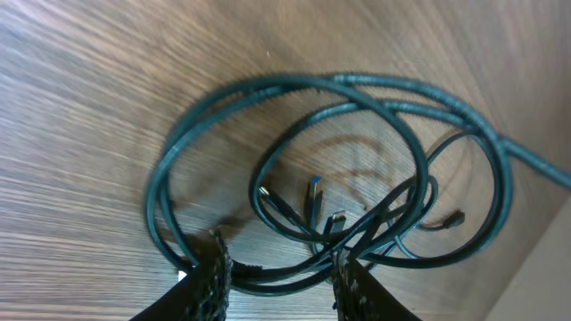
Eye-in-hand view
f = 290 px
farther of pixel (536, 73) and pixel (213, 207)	pixel (536, 73)
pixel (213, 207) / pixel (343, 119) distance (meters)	0.108
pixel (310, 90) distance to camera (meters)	0.183
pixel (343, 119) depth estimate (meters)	0.207
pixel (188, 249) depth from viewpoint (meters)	0.175
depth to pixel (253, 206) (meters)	0.191
